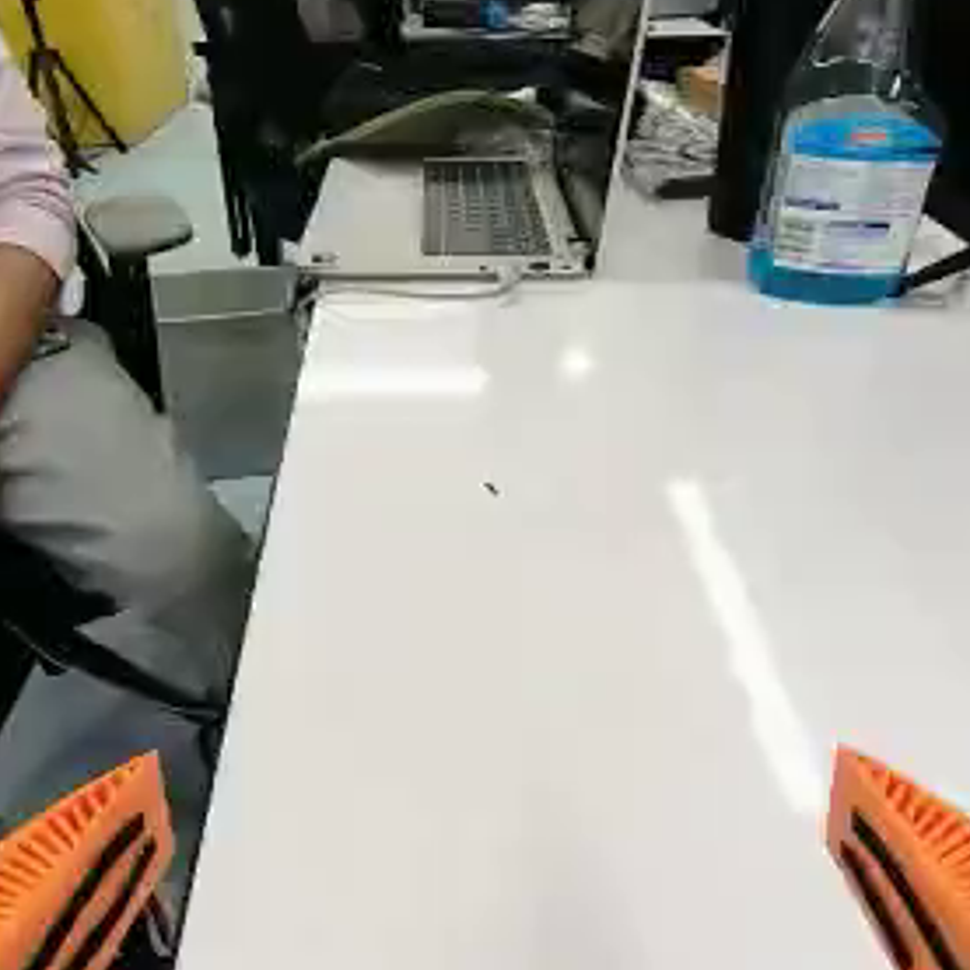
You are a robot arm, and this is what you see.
Question: A robot computes the horizontal offset from the blue-and-white label at 859,173 to the laptop at 516,208 in image pixels, with x increasing rightward. Is that offset negative or positive?
Answer: negative

Question: Tap the blue-and-white label at 859,173 on its side nearest the laptop at 516,208. Does it scoot right or left as the camera sees it?
Answer: right

